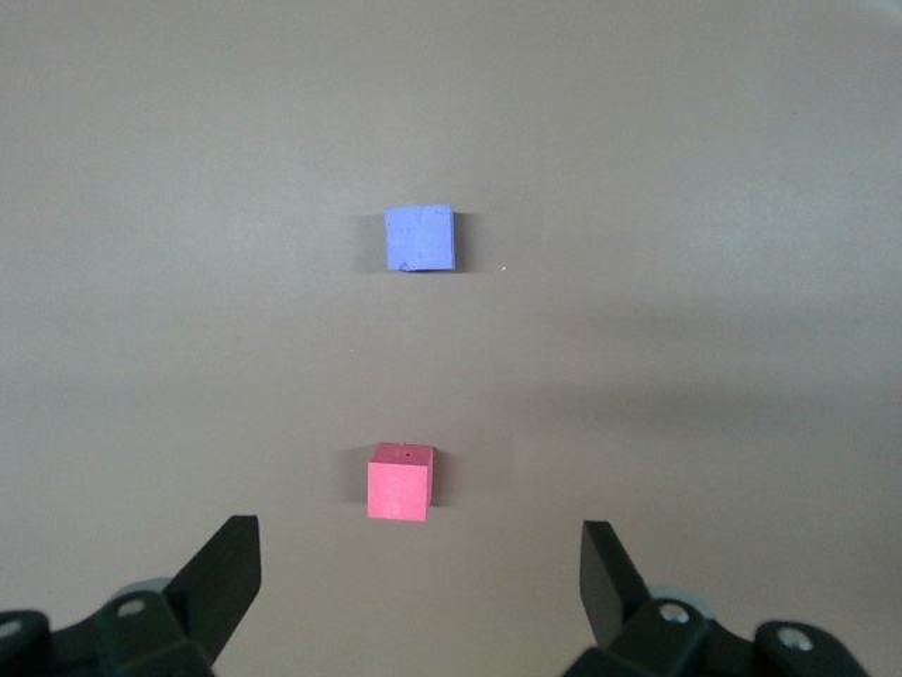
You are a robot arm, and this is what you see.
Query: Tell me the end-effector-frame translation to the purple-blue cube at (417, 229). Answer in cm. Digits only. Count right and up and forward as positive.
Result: [-2.5, +13.9, +35.9]
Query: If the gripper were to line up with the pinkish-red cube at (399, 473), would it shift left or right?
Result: left
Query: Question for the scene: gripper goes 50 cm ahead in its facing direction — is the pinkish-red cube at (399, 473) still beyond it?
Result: No.
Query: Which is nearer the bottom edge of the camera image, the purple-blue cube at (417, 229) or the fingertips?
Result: The fingertips.
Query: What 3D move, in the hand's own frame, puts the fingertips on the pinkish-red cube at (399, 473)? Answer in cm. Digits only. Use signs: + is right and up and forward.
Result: [-4.6, -9.9, +37.4]
